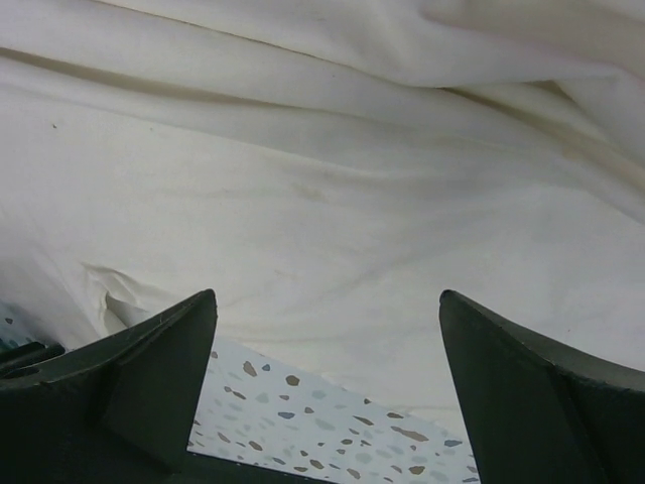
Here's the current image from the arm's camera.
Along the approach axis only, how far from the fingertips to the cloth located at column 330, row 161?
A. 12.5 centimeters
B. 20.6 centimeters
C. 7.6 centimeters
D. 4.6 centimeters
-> C.
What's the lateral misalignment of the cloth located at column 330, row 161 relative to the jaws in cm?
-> right 0.1 centimeters
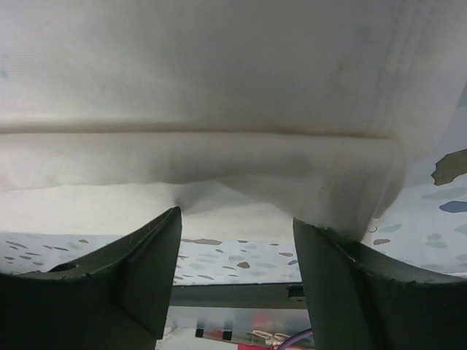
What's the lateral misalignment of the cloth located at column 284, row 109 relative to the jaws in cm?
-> right 1.6 centimeters
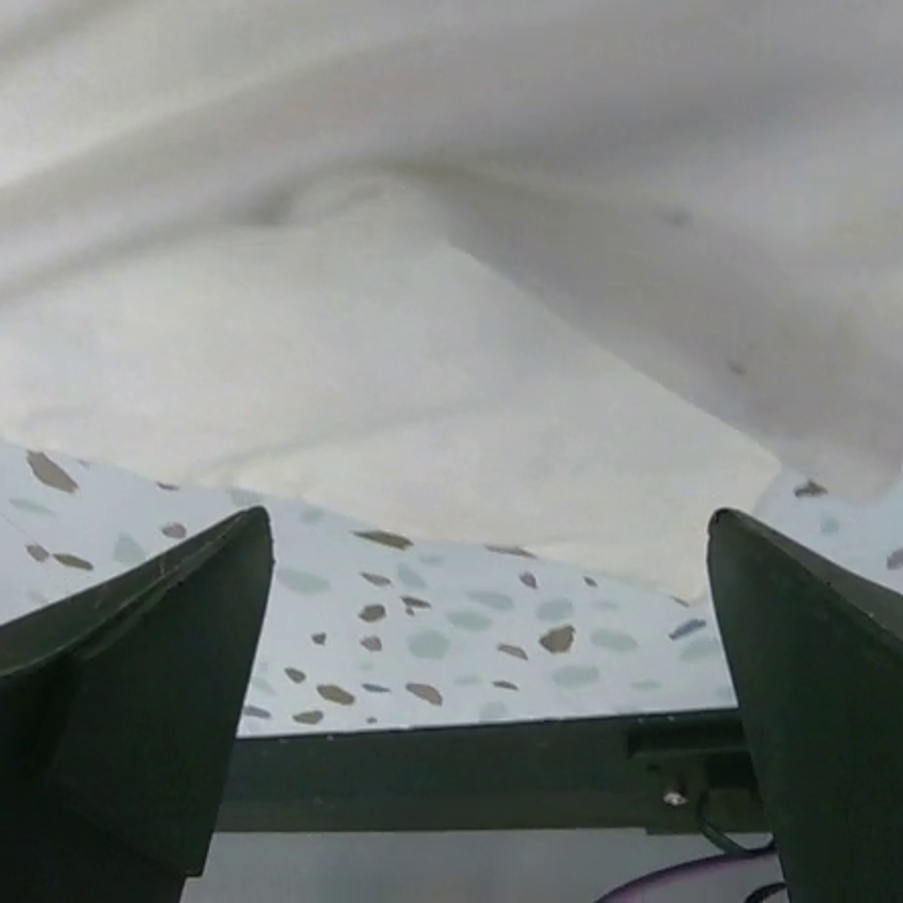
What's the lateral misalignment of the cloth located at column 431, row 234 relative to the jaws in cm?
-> left 1.2 centimeters
